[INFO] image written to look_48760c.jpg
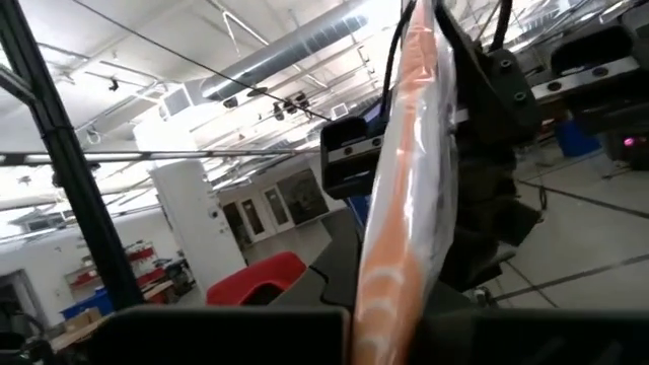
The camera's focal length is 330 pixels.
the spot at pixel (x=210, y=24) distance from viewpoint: 3.06 m.
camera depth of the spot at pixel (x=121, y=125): 3.69 m.
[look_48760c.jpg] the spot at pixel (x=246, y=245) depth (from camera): 4.86 m.
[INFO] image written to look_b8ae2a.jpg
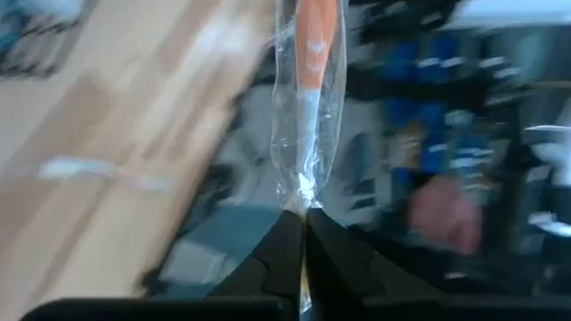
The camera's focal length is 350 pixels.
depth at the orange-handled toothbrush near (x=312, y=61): 0.10 m.
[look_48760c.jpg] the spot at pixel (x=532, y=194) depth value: 4.54 m.
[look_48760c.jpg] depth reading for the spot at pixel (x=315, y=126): 5.23 m.
